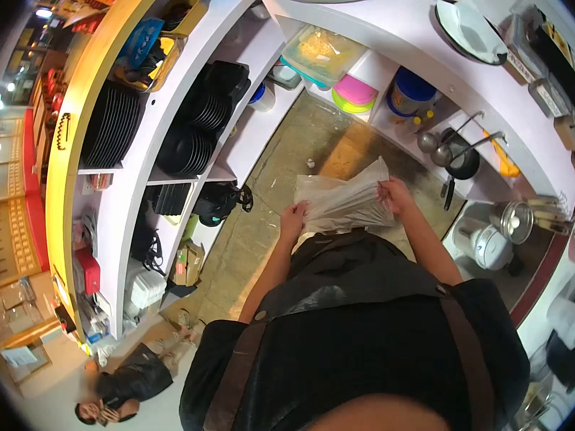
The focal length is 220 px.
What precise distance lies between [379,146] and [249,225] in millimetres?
950

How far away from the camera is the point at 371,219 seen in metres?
0.518

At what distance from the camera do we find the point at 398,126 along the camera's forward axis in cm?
99.6

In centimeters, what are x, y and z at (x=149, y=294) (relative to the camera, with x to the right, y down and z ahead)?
(-74.7, 42.9, 97.2)

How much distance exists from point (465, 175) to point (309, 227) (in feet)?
3.447

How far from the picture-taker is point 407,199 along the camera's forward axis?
1.440 ft

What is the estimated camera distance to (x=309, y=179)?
60.1 centimetres

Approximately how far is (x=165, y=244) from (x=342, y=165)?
1077 mm

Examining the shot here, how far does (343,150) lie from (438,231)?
78.5 cm

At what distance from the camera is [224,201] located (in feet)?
3.878

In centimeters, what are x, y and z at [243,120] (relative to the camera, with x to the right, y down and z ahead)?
(-26.1, -55.0, 118.8)

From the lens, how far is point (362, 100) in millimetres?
952

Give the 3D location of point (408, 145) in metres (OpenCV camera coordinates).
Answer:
(0.652, -0.379, 1.024)

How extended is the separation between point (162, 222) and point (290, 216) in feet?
2.596

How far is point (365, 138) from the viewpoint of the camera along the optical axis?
3.866 ft

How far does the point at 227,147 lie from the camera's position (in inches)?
47.65

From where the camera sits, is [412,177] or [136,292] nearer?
[136,292]

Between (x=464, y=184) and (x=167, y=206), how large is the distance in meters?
1.547

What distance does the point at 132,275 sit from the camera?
955 mm
